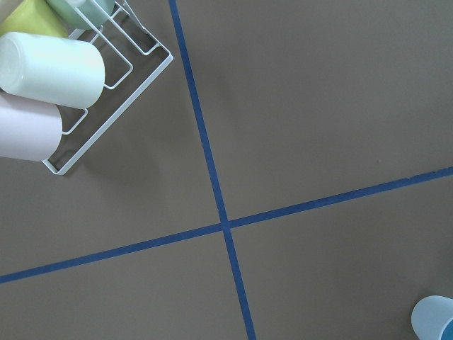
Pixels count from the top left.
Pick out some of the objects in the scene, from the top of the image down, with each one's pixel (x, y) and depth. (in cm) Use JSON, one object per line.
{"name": "yellow cup", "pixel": [31, 16], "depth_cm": 31.9}
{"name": "white cup", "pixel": [54, 70], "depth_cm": 32.1}
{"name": "white cup", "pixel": [30, 129], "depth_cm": 33.7}
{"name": "white cup", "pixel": [431, 316], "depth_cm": 35.1}

